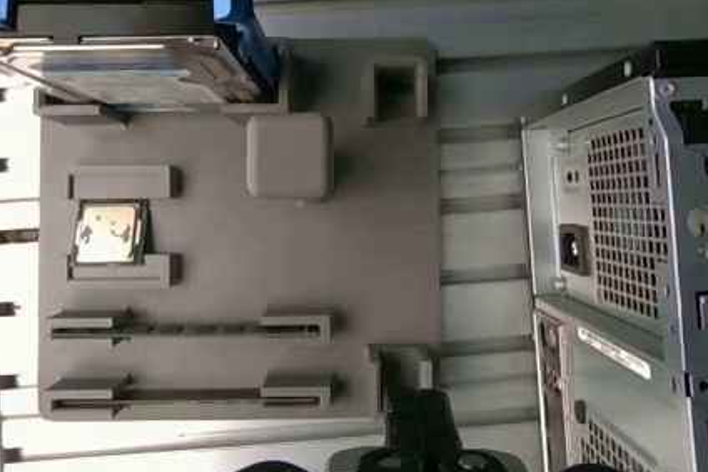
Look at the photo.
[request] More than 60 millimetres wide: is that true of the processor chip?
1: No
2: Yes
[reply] 1
